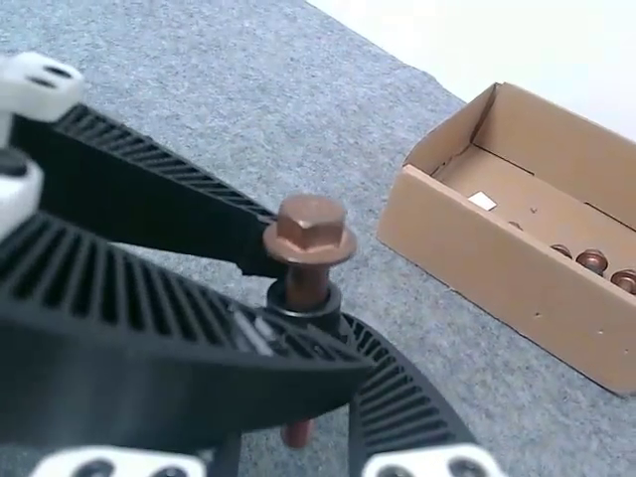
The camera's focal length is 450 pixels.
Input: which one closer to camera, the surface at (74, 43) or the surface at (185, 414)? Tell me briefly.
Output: The surface at (185, 414) is in front.
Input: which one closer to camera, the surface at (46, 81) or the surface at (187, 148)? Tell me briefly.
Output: The surface at (46, 81) is in front.
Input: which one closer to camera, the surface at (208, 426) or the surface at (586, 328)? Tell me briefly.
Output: The surface at (208, 426) is in front.
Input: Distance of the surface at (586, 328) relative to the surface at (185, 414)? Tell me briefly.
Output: Around 266 millimetres, point to point.
